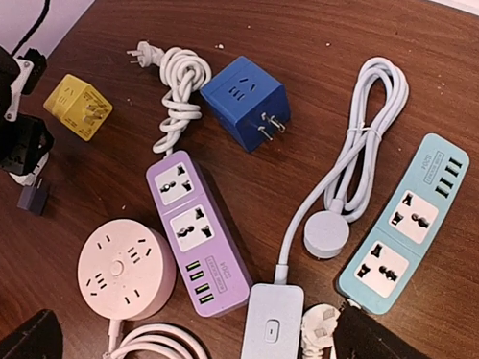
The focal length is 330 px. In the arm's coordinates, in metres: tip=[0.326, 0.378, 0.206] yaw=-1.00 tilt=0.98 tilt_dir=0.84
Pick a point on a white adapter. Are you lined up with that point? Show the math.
White adapter: at (271, 343)
Spot straight below the gripper: (276, 325)
Offset right in the picture ~ -0.005 m
Offset up in the picture ~ -0.013 m
Picture right, in the arm's axes = (cos(yaw), sin(yaw)) = (cos(-1.00), sin(-1.00)) = (0.540, -0.841)
Picture up, in the arm's axes = (-sin(yaw), cos(yaw)) = (0.841, 0.540)
Move = offset right * picture right + offset up * picture up = -0.005 * (0.540, -0.841) + (-0.013) * (0.841, 0.540) = (-0.014, -0.003) m
Target = tip + move = (0.326, 0.378) + (-0.014, -0.003) = (0.312, 0.375) m
Length of the move = sqrt((-0.014)**2 + (-0.003)**2) = 0.014 m
Lined up (within 0.02 m)? 0.014 < 0.02, so yes
